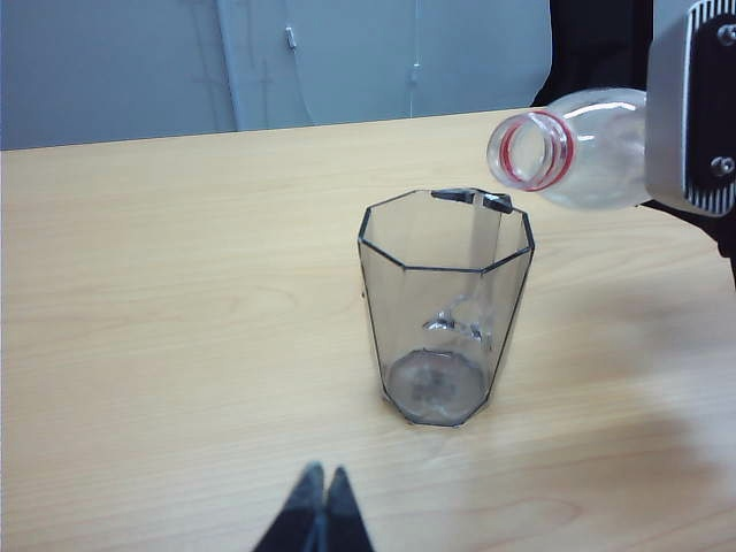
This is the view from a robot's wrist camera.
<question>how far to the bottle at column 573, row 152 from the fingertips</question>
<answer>18.0 cm</answer>
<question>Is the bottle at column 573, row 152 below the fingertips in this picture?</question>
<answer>no</answer>
